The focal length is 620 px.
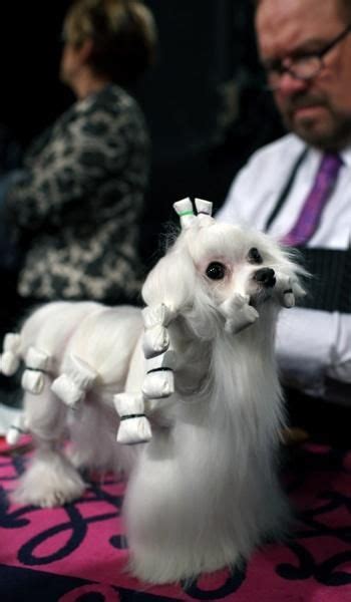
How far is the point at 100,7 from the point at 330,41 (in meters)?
0.62

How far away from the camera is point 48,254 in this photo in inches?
58.3

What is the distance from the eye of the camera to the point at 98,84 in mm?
1525

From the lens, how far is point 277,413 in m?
0.73

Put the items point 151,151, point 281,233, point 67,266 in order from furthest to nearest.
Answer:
1. point 151,151
2. point 67,266
3. point 281,233

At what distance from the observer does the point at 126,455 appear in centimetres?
87

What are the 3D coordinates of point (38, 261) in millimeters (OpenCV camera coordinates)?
(-329, -95, 1492)

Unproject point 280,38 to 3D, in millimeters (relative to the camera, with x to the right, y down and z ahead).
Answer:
(201, -503, 1191)

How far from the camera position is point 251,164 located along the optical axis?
140cm

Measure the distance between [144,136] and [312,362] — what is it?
752 mm

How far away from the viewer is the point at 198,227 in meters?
0.68

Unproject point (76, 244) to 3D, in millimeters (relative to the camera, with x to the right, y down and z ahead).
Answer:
(-234, -134, 1474)

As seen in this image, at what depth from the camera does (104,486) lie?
0.97 meters

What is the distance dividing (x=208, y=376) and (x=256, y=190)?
73 cm

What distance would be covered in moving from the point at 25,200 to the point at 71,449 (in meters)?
0.71

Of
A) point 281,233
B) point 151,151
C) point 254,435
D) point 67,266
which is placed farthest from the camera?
point 151,151

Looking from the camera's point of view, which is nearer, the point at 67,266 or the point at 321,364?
the point at 321,364

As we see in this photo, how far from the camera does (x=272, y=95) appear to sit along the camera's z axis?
1.68 meters

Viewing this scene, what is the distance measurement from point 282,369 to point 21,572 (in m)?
0.54

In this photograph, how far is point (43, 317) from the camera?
0.91m

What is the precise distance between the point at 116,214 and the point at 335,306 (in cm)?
64

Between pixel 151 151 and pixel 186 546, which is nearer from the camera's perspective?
pixel 186 546

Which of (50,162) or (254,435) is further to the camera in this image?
(50,162)
